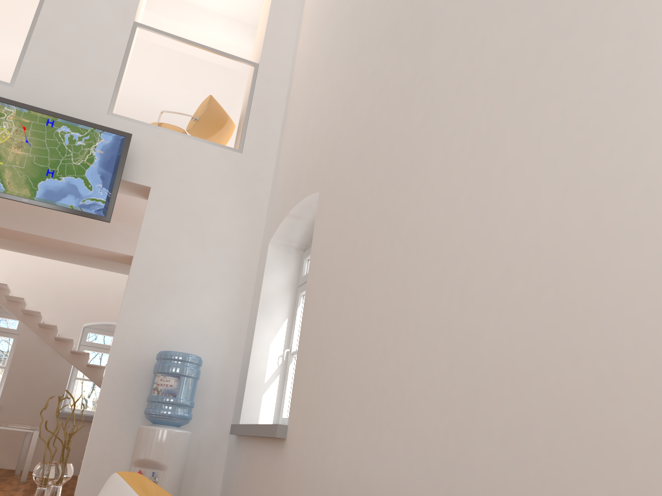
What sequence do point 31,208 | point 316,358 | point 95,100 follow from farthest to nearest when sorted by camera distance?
1. point 31,208
2. point 95,100
3. point 316,358

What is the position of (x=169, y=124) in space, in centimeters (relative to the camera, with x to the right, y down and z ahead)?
(-158, -120, 559)

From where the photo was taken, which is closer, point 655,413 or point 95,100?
point 655,413

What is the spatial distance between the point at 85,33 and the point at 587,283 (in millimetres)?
5447

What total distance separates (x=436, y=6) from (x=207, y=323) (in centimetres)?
340

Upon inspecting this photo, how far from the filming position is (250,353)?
16.3 ft

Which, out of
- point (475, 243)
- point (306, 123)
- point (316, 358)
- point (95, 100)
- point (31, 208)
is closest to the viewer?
point (475, 243)

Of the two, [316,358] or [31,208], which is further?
[31,208]

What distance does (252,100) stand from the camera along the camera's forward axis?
19.7ft

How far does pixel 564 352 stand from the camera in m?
1.55

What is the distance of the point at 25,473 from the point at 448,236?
819cm

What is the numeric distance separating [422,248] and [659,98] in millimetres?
1160

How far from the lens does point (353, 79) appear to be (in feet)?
13.0

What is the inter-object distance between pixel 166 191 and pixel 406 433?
3859mm

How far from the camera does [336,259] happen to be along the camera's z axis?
3.45m

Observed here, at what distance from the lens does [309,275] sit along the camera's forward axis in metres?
3.87

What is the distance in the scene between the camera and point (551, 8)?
6.48 feet

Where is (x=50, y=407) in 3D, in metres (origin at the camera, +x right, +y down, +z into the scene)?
(-4.95, 2.81, 10.13)

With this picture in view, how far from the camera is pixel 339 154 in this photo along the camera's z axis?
389cm

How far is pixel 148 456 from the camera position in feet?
14.1

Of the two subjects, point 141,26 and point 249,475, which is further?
point 141,26

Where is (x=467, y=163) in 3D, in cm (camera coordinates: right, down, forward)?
(54, -33, 226)

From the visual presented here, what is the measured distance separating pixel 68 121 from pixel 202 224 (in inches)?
57.1
